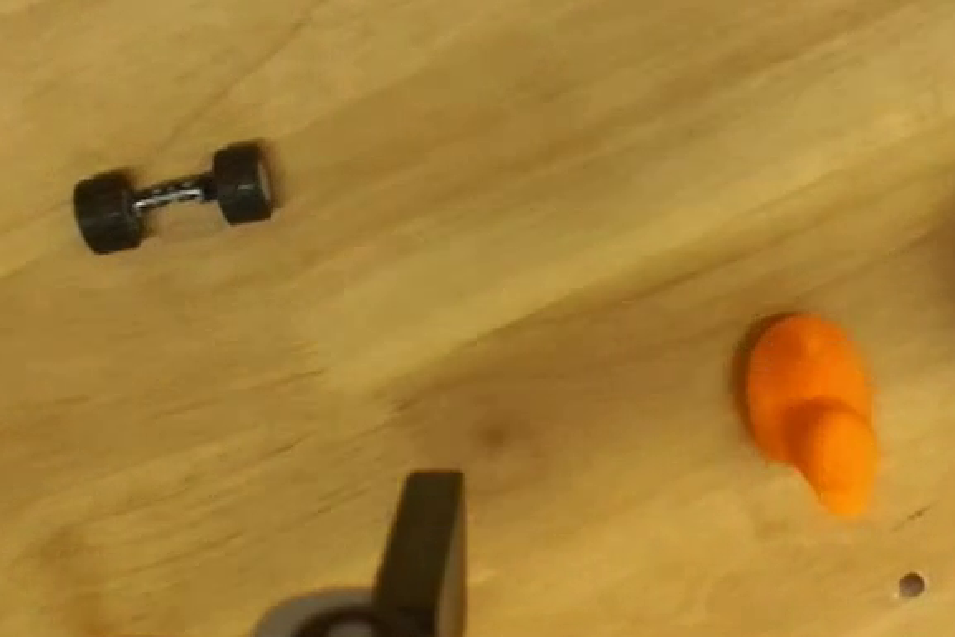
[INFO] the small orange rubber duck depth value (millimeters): 344
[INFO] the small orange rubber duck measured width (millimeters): 35
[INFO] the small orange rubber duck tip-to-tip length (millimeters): 54
